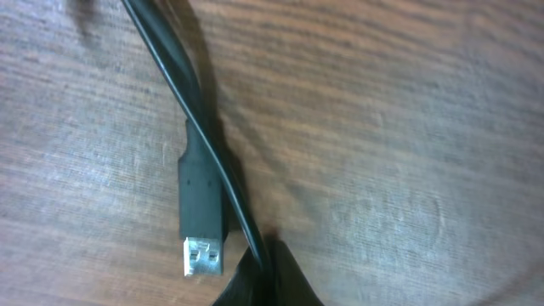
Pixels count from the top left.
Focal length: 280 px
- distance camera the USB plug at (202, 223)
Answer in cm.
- 9 centimeters
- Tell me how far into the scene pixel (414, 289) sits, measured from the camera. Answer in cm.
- 11 centimeters
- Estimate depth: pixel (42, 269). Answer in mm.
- 110 millimeters
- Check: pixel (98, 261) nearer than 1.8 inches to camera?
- no
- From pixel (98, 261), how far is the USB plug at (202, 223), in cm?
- 5 centimeters
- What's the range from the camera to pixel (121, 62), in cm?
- 7 centimeters
